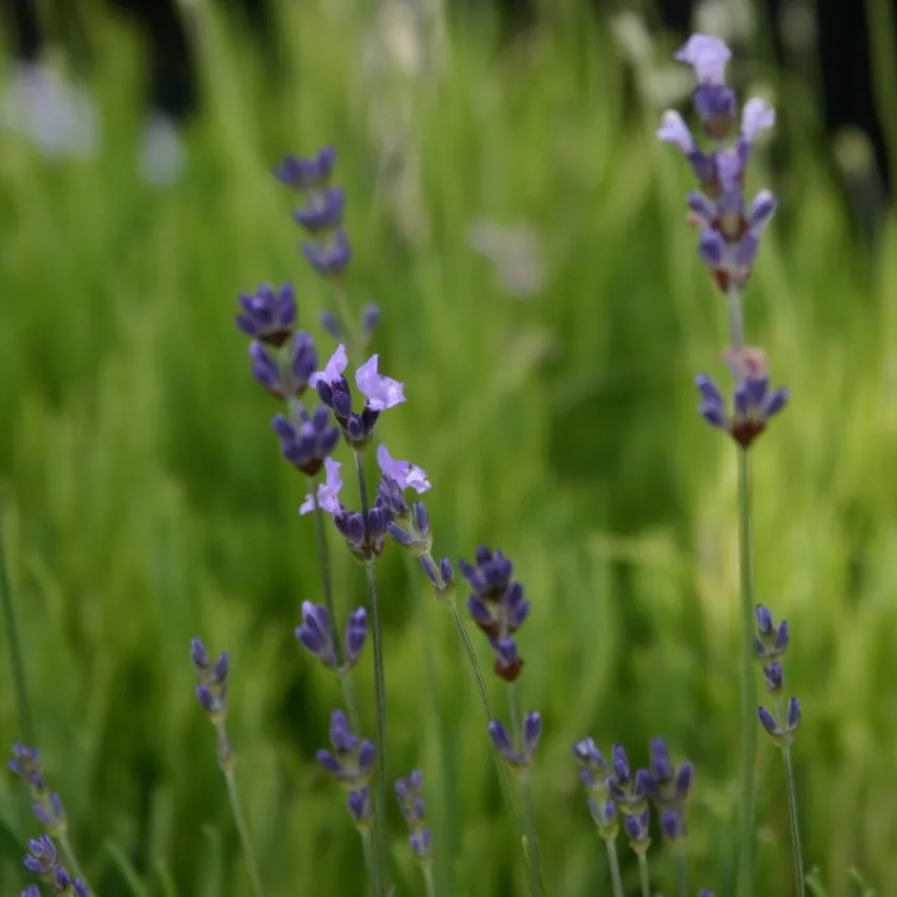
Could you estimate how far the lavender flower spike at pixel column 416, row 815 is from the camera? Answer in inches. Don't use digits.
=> Fourteen inches
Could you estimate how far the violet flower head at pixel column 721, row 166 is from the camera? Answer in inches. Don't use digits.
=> Fourteen inches
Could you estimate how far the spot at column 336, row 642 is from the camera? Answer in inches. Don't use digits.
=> Fourteen inches
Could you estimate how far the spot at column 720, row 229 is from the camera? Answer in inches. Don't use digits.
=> Fourteen inches
